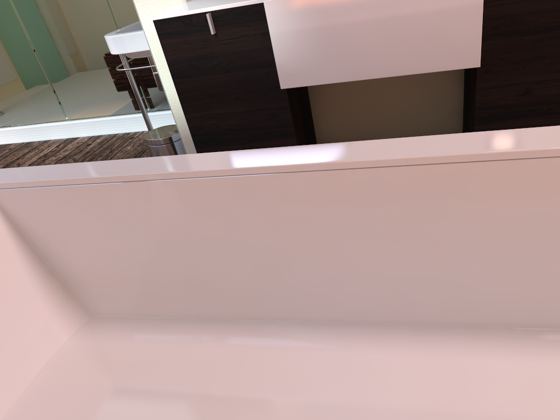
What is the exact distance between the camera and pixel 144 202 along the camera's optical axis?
1.01m

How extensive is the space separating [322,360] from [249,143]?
1.09m

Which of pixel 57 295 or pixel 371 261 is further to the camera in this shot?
pixel 57 295

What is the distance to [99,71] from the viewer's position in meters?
3.36

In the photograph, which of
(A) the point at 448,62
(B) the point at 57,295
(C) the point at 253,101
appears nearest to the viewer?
(B) the point at 57,295

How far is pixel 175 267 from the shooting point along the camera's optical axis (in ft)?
3.59

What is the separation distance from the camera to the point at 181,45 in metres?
1.69

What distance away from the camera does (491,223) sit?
86 centimetres

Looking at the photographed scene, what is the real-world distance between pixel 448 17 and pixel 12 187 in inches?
48.9

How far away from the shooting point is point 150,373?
1.02 meters

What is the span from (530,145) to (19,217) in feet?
3.48

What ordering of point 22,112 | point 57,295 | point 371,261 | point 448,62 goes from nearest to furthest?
point 371,261 < point 57,295 < point 448,62 < point 22,112

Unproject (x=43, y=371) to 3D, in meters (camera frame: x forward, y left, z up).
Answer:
(1.08, 0.53, -0.32)

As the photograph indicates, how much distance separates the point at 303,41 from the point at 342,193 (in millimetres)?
821

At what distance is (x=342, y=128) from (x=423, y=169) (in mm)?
1359

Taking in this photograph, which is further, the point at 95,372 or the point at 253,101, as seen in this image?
the point at 253,101

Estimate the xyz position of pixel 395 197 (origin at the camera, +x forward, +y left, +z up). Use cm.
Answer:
(87, -21, 6)

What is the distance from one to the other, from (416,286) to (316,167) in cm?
33

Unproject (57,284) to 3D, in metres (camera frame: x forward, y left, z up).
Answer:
(1.19, 0.55, -0.14)

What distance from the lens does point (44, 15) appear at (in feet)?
10.5

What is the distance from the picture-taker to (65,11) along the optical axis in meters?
3.16

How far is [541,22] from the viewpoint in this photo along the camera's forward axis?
1427mm

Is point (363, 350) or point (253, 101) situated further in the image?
point (253, 101)
